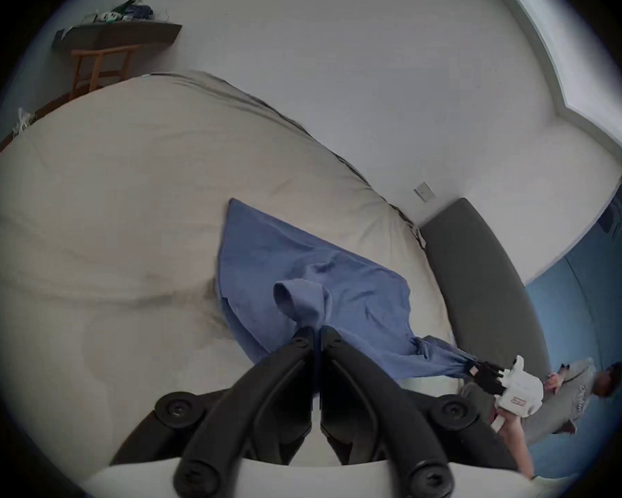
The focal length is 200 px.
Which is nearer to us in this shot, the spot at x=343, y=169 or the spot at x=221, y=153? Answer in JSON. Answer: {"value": "spot at x=221, y=153"}
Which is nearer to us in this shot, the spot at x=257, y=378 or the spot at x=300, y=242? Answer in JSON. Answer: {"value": "spot at x=257, y=378"}
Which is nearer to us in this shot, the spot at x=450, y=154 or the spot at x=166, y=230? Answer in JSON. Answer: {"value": "spot at x=166, y=230"}
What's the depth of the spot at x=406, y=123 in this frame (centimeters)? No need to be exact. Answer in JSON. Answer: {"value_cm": 92}
